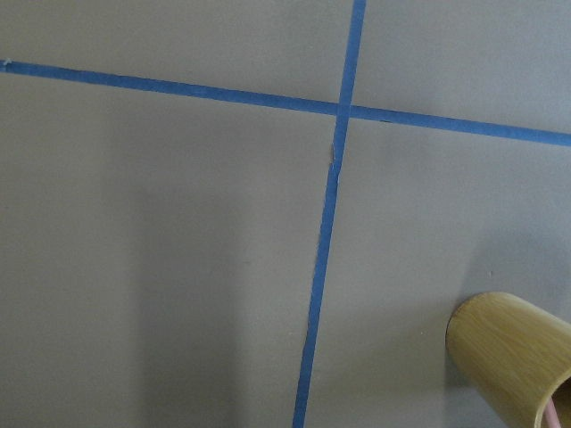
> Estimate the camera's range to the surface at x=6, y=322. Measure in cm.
36.2 cm from the camera.
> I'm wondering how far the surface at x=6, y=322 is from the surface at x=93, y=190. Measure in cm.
I'd say 14.2 cm.
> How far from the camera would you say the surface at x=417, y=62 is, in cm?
Around 34.0 cm.
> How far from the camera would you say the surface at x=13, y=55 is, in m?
The surface at x=13, y=55 sits about 0.344 m away.
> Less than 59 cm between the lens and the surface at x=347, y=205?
Yep
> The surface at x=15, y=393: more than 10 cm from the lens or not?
Yep
